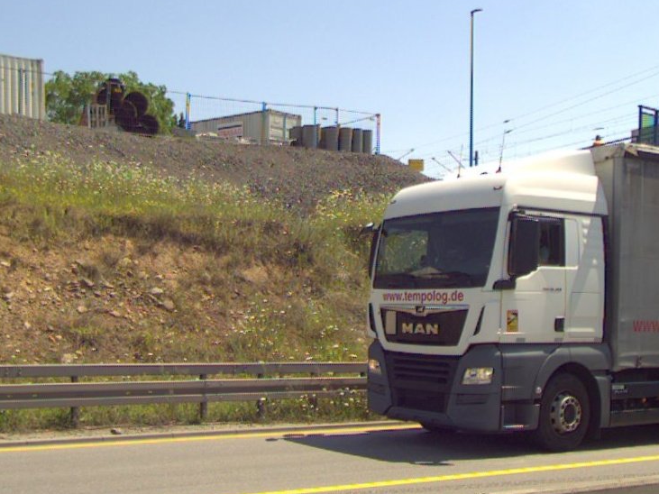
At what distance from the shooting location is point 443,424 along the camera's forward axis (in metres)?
13.3

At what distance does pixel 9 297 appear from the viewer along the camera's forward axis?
54.3ft

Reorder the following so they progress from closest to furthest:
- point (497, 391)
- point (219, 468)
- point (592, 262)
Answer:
point (219, 468), point (497, 391), point (592, 262)

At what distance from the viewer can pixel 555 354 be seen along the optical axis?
1151 cm

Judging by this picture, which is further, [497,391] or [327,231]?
[327,231]

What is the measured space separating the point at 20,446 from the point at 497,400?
5.83 m

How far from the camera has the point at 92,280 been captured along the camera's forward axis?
1791 centimetres

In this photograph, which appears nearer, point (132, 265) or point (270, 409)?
point (270, 409)

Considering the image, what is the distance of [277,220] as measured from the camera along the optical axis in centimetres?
2256

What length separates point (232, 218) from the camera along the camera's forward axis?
846 inches

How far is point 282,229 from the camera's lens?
22.3 metres

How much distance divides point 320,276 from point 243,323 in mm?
4148

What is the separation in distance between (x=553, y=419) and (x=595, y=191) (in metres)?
2.95

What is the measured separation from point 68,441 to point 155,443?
1053 millimetres

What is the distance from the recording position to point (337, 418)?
13300 millimetres

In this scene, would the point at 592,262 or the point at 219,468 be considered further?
the point at 592,262

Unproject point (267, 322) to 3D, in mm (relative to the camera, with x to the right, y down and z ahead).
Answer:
(-1367, 1556, 19077)

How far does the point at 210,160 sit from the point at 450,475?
27.3 m

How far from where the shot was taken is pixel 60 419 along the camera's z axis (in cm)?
1167

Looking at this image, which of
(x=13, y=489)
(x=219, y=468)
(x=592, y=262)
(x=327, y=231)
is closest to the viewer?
(x=13, y=489)

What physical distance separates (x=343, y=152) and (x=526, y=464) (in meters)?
29.7

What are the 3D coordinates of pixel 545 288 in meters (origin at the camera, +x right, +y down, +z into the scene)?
(2.68, 0.53, 11.47)

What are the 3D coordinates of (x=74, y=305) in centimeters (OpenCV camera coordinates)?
(-497, 107, 1681)
